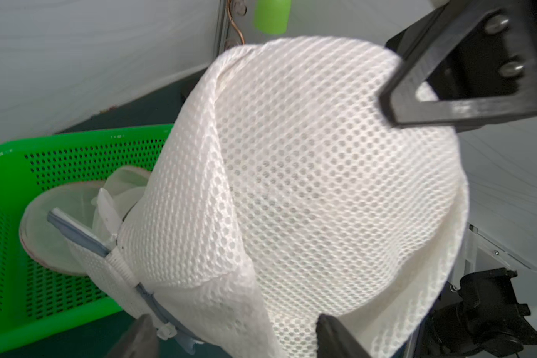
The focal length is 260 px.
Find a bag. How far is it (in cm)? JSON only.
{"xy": [312, 200], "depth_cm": 10.5}
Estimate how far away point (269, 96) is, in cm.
10.3
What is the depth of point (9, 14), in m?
0.382
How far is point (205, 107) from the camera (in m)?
0.099
